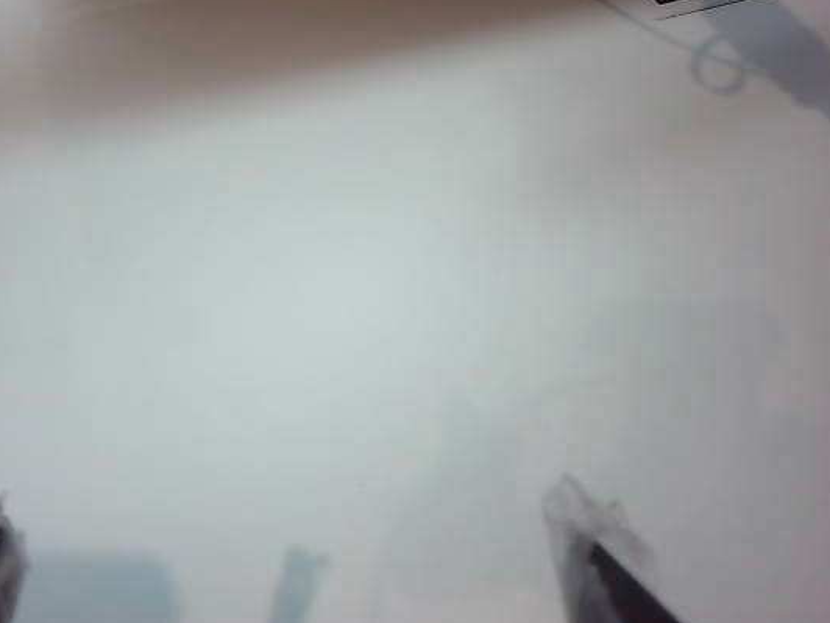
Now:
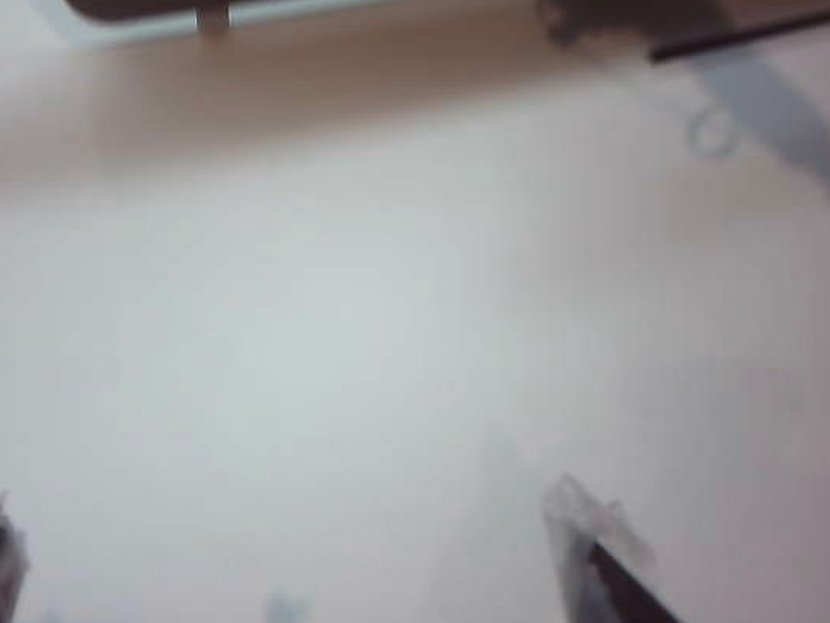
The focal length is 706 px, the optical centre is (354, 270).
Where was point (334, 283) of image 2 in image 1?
[316, 248]
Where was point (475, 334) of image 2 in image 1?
[472, 302]
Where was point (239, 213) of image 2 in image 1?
[208, 170]
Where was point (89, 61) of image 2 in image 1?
[37, 2]
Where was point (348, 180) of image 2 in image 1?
[330, 132]
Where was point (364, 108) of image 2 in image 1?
[346, 52]
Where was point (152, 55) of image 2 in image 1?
out of view
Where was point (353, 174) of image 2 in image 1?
[335, 125]
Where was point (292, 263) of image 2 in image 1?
[268, 226]
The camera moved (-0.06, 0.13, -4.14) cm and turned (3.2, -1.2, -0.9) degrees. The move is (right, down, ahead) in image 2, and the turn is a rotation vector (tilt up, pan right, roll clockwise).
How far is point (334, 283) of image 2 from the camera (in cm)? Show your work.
Match in image 1: (316, 248)
Lens distortion: small
Without the rotation = (316, 248) rotated by (-3.2, 1.2, 0.9) degrees = (331, 287)
Parallax in y = 287 − 283 = 4 px, too small to triangulate
Estimated depth ≈ 41.4 cm
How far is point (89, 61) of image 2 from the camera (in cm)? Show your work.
Match in image 1: (37, 2)
Lens distortion: small
Without the rotation = (37, 2) rotated by (-3.2, 1.2, 0.9) degrees = (64, 44)
Parallax in x = 64 − 89 = -25 px
Pixels from centre = 64 − 354 = -290 px
Depth = (focal length × move right − pixels from centre × move ahead) ÷ parallax = (706 × (-0.06) − (-290) × (-4.14)) ÷ (-25) = (-42.36 − 1200.6) ÷ (-25) = -1242.96 ÷ (-25) = 49.7 cm
